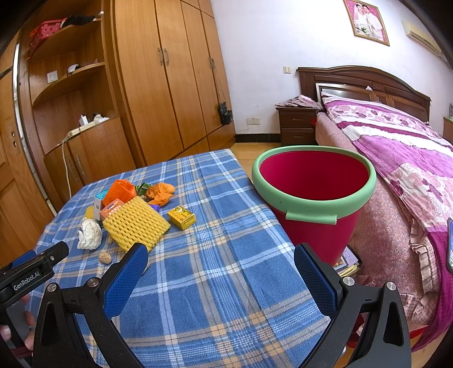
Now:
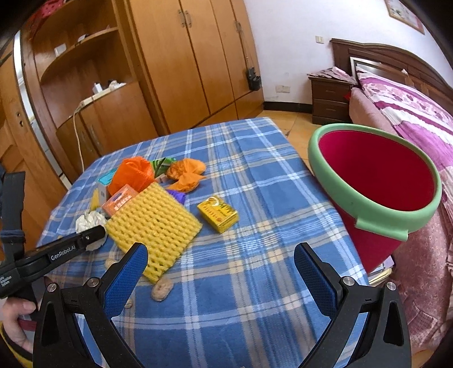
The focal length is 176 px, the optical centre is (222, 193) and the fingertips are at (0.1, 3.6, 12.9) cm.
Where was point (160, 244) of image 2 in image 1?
[141, 235]
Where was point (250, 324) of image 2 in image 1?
[202, 284]
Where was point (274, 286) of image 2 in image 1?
[219, 259]
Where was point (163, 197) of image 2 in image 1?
[143, 205]
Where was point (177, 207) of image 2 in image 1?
[153, 212]
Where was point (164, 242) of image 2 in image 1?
[143, 234]
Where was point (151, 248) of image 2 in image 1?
[135, 237]
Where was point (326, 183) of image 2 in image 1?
[262, 191]
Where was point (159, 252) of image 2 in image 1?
[140, 240]
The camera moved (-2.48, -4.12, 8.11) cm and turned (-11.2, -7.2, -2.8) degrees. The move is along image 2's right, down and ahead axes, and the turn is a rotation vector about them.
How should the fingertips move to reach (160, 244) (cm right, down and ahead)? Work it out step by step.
Same point in image 1: (141, 235)
Lens distortion: large, but it mostly cancels out here
Without the rotation = (141, 235) rotated by (11.2, 7.2, 2.8) degrees = (167, 196)
Shift in y = 196 − 244 = -48 px
Pixels from centre = 196 − 193 = 3 px
Depth = (focal length × move down − pixels from centre × move ahead) / shift = (176 × (-4.12) − 3 × 8.11) / (-48) = (-725.12 − 24.33) / (-48) = -749.45 / (-48) = 15.6 cm
Right of the camera ≈ -5.9 cm
Down from the camera ≈ 4.8 cm
Offset = (right, down, depth) − fingertips = (-5.9, 4.8, 15.6) − (0.1, 3.6, 12.9) = (-6.0, 1.2, 2.7) cm
Between the fingers? no
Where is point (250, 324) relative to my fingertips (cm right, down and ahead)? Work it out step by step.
Same point in image 1: (202, 284)
Lens distortion: too large to triangulate
Estimated depth ≈ 11.1 cm
Right of the camera ≈ 2.2 cm
Down from the camera ≈ 10.5 cm
Offset = (right, down, depth) − fingertips = (2.2, 10.5, 11.1) − (0.1, 3.6, 12.9) = (2.1, 6.9, -1.8) cm
Between the fingers? no
